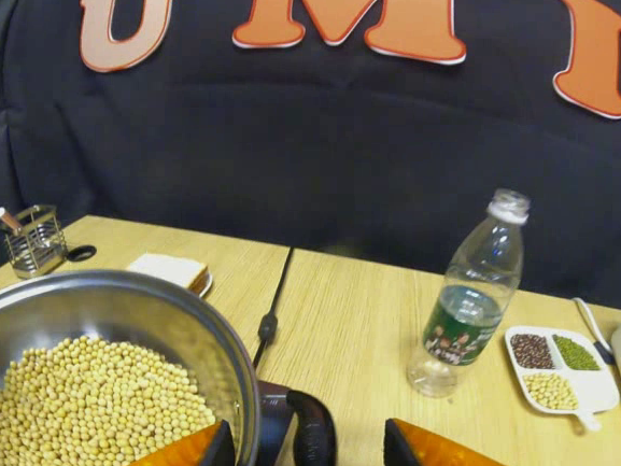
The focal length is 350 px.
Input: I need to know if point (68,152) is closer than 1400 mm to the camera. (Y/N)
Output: Y.
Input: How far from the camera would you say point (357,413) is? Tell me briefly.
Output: Around 278 mm.
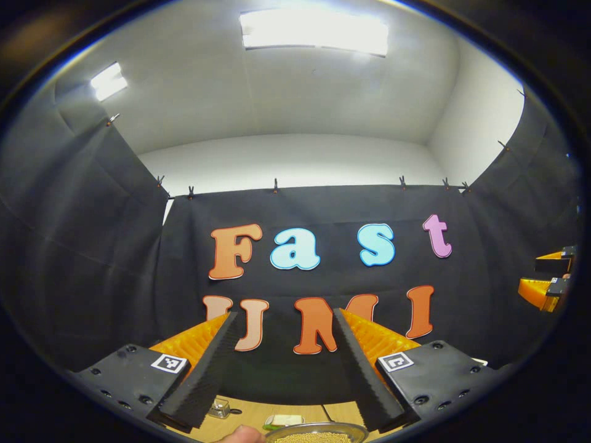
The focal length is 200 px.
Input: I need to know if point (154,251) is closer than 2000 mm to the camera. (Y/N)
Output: Y.
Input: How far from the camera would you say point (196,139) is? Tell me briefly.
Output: Around 2152 mm.
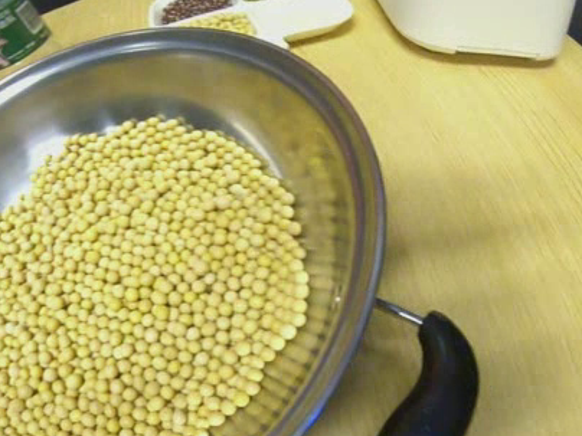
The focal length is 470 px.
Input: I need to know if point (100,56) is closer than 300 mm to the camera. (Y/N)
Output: Y.
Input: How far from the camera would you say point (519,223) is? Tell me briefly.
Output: Around 211 mm.
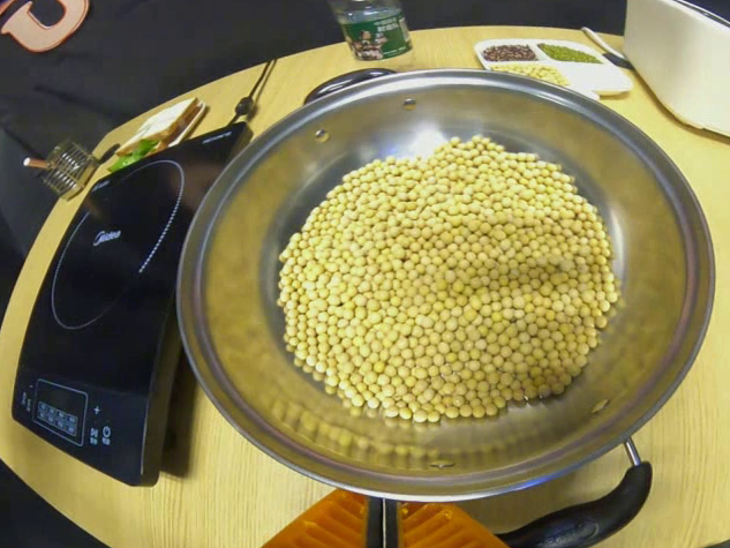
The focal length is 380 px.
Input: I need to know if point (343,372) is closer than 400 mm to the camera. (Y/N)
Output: Y.
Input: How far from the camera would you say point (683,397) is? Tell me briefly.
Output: Around 135 mm.
